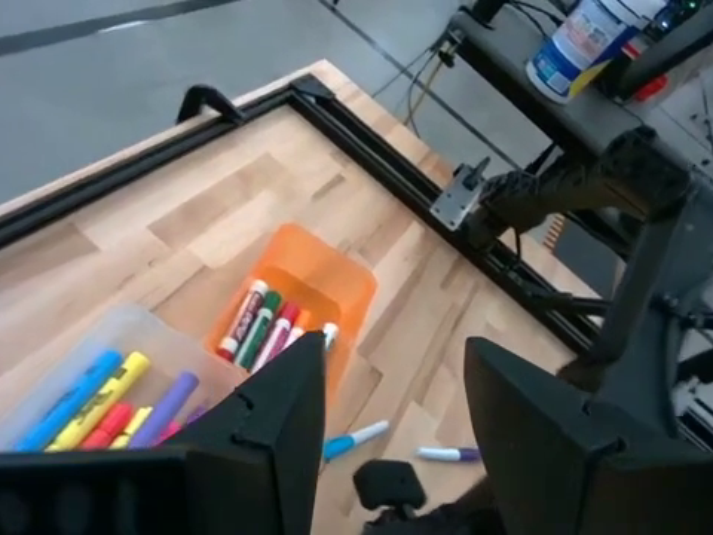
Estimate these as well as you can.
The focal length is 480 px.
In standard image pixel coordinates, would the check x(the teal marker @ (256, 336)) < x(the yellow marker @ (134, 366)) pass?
No

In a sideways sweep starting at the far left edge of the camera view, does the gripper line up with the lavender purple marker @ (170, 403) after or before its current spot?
Before

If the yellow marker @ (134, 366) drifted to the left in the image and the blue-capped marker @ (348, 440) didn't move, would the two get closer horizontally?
No

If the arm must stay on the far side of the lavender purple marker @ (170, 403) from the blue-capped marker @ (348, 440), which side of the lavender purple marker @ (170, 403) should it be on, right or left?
Left

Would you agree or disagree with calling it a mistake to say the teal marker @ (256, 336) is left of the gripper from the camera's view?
Disagree

